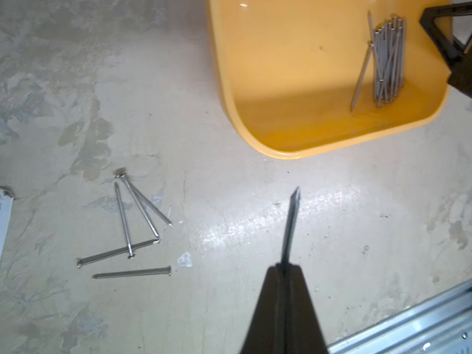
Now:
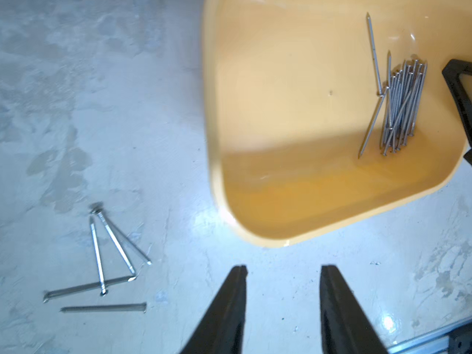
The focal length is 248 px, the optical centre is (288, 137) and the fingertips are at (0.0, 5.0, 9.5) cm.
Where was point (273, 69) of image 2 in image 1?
[265, 30]
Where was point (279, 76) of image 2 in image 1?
[271, 37]
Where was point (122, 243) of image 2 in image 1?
[145, 206]
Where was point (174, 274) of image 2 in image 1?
[194, 235]
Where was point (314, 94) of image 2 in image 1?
[306, 49]
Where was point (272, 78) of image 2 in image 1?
[265, 38]
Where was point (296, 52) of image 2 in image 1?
[284, 14]
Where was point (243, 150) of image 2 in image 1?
[250, 99]
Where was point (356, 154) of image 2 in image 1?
[348, 107]
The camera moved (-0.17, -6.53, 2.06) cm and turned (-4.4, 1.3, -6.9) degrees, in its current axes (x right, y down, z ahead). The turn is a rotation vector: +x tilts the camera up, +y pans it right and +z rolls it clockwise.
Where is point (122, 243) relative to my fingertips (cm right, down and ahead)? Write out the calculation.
Same point in image 1: (145, 206)
Lens distortion: small
Without the rotation = (145, 206) rotated by (4.4, -1.3, 6.9) degrees = (134, 169)
Disparity in y = 169 − 243 = -74 px
Pixels from centre = 169 − 137 = 32 px
Depth = (focal length × move down − pixels from centre × move ahead) / disparity = (248 × (-6.53) − 32 × 2.06) / (-74) = (-1619.44 − 65.92) / (-74) = -1685.36 / (-74) = 22.8 cm
Right of the camera ≈ -15.2 cm
Down from the camera ≈ 9.1 cm
From the fingertips = (right, down, depth) − fingertips = (-15.2, 9.1, 22.8) − (0.0, 5.0, 9.5) = (-15.2, 4.1, 13.3) cm
Between the fingers? no
